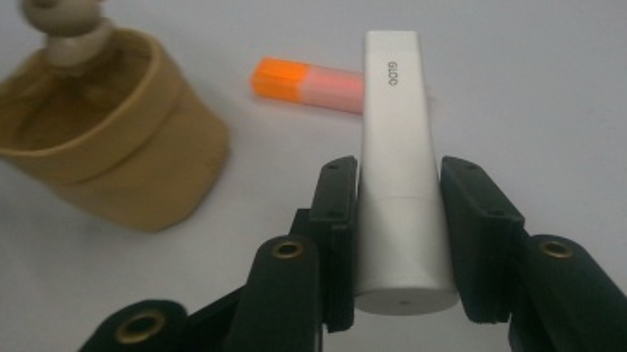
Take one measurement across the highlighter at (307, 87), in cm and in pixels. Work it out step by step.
Actual span ≈ 2.4 cm
Edges: (305, 102), (311, 67)
Span in the image = √((311 - 305)² + (102 - 67)²) = 36 px
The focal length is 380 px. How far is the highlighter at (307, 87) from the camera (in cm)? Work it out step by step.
Distance from the camera = focal length × actual span / span in the image = 380 × 2.4 / 36 = 25.3 cm
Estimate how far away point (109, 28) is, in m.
0.170
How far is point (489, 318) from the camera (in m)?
0.075
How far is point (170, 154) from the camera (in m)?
0.172
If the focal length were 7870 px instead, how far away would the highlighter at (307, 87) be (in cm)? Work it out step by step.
Distance from the camera = focal length × actual span / span in the image = 7870 × 2.4 / 36 = 524.7 cm
